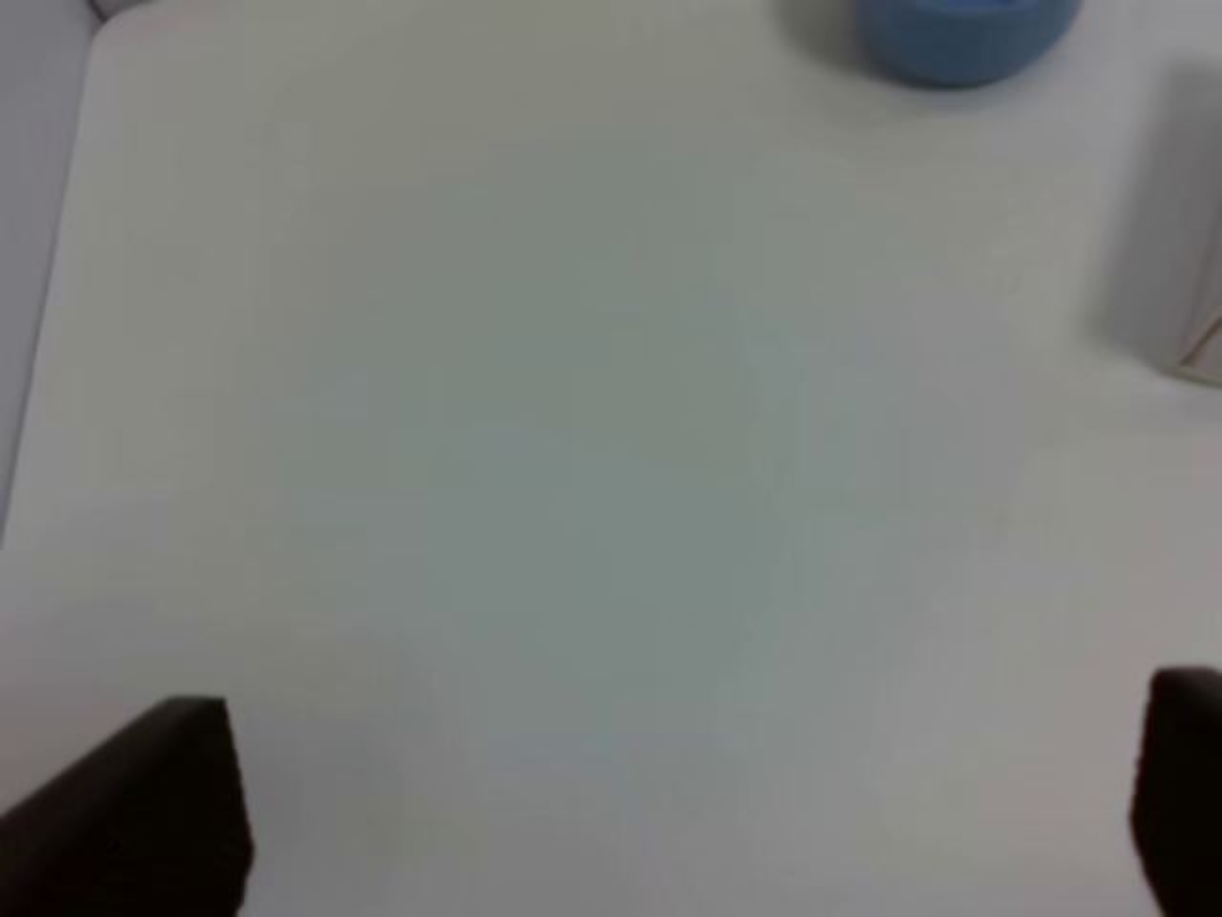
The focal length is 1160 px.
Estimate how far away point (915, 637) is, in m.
0.438
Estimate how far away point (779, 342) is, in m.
0.507
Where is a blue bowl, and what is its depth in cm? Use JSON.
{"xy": [961, 35], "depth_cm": 50.3}
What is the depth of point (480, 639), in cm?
46.9
